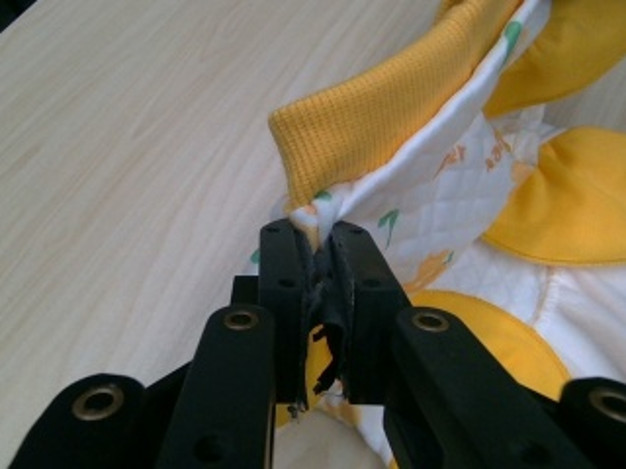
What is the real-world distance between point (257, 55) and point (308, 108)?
0.714 feet

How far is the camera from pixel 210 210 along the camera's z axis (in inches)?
9.37

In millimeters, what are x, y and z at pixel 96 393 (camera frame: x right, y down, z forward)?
(-31, 23, 58)

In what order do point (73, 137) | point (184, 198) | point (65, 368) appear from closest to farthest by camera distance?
point (65, 368), point (184, 198), point (73, 137)

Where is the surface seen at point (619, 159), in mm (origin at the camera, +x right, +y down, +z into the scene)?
(155, -38, 229)

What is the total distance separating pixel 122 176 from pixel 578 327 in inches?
9.96

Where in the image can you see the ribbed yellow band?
(370,122)

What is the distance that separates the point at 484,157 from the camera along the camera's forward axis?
0.505 ft

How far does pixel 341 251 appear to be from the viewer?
0.305 feet

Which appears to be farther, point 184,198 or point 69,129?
point 69,129

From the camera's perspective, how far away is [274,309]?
0.260ft

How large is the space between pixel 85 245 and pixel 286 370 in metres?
0.199

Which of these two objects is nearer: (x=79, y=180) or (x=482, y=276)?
(x=482, y=276)

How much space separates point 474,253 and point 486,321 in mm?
35

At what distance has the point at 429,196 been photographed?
14.2 centimetres

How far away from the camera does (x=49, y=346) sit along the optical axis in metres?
0.209

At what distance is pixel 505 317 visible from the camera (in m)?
0.201

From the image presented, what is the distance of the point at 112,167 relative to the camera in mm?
254
